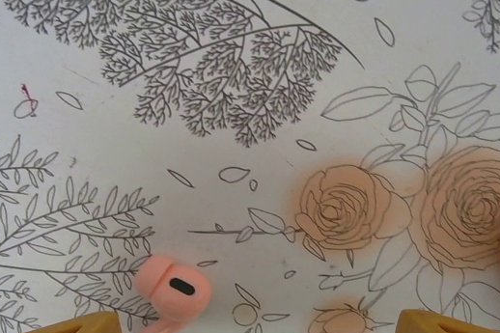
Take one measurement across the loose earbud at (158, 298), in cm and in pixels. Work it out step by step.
Real span ≈ 2.2 cm
Edges: (139, 269), (179, 329)
Apparent span = sqrt((179 - 139)^2 + (329 - 269)^2) = 72 px
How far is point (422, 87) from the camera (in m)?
0.107
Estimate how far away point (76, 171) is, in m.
0.107
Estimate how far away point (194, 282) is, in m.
0.108
